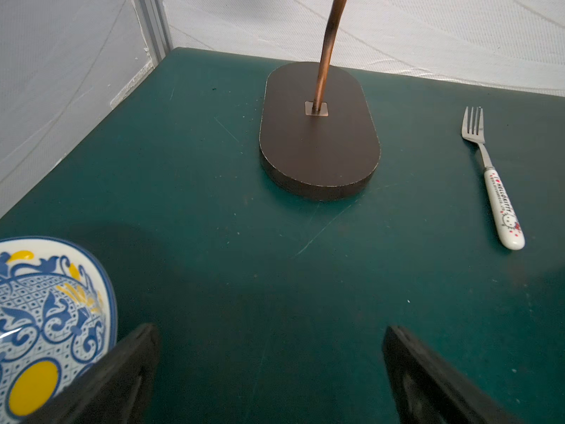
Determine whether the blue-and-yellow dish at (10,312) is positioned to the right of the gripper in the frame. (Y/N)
N.
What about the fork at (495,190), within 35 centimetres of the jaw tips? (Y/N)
Y.
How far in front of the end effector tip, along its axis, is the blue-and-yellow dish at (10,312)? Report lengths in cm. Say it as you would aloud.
Four centimetres.
